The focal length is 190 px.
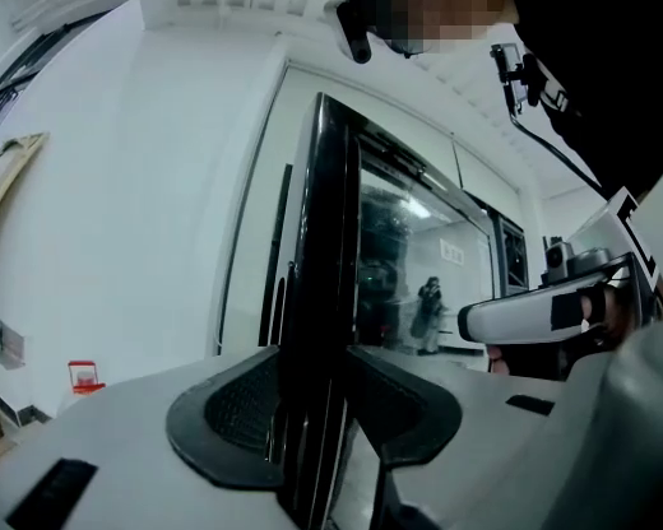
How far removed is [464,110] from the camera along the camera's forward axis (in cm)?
139.6

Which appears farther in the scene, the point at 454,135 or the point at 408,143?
the point at 454,135

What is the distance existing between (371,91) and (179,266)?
1.901 meters

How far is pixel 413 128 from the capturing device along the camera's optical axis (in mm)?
1442

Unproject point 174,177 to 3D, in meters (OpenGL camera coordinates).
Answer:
(-0.621, 0.346, -0.572)

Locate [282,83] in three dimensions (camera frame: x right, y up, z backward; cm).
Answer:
(-31.5, 129.2, -100.7)

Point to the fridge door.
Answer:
(325,235)

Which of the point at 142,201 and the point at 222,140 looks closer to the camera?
the point at 142,201

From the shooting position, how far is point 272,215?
87.7 centimetres

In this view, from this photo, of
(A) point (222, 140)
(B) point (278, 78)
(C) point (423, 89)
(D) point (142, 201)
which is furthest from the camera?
(C) point (423, 89)

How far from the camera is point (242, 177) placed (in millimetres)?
761

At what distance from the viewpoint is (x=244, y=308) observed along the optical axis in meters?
0.771

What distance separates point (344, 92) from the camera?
1.200 meters

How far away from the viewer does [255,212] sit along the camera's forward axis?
0.848 m

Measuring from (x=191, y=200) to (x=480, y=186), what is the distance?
2.511 metres

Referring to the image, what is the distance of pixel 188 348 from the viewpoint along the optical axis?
54.6 cm

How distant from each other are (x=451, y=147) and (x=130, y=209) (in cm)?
256.1

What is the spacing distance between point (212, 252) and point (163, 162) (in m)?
0.466
